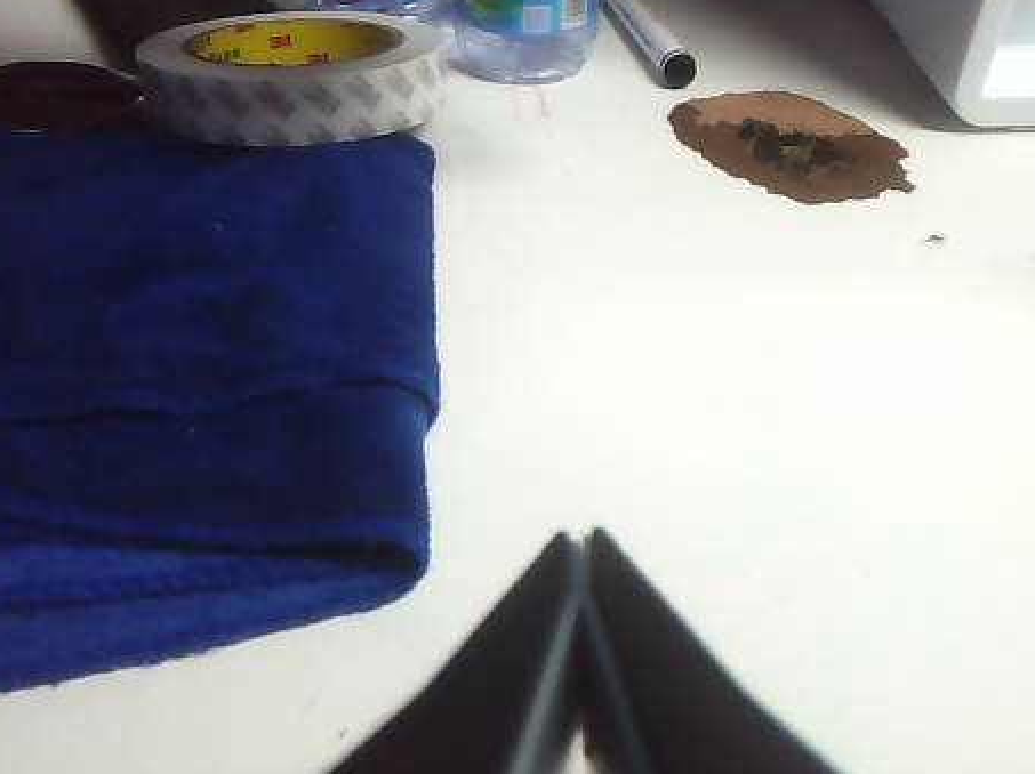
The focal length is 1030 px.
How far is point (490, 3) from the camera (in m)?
0.439
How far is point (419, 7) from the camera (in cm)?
46.7
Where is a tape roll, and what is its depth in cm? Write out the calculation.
Pixel: (293, 76)
Opposite edges: (144, 90), (443, 65)
Span in the image = sqrt((443 - 144)^2 + (90 - 65)^2) = 300 px
Actual span ≈ 10.7 cm
Depth = focal length * actual span / span in the image = 1030 * 10.7 / 300 = 36.7 cm
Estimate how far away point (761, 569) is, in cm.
26.4
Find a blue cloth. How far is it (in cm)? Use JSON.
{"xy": [135, 359], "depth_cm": 28.0}
